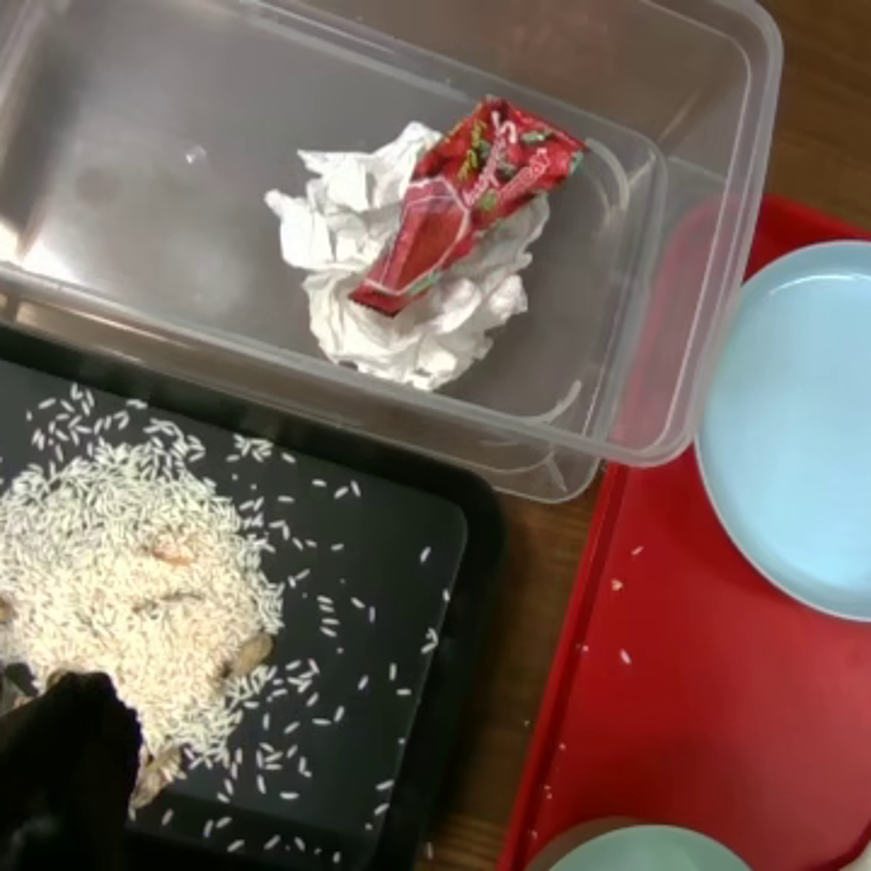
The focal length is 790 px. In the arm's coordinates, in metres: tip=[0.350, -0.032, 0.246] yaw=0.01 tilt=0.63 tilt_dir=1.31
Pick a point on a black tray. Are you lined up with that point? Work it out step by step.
Black tray: at (402, 654)
Where the gripper would land if lowered vertically: (399, 601)
Offset right in the image ≈ 0.002 m
Offset up in the image ≈ -0.023 m
Image right, in the arm's axes = (cos(yaw), sin(yaw)) = (cos(0.01), sin(0.01)) = (1.000, 0.010)
Image up, in the arm's axes = (-sin(yaw), cos(yaw)) = (-0.010, 1.000)
Move = offset right · image right + offset up · image up = 0.002 · (1.000, 0.010) + (-0.023) · (-0.010, 1.000) = (0.002, -0.023) m
Goal = tip + move = (0.350, -0.032) + (0.002, -0.023) = (0.352, -0.055) m
Distance to move = √(0.002² + (-0.023)²) = 0.023 m
Lined up (within 0.02 m)? 0.023 ≥ 0.02, so no
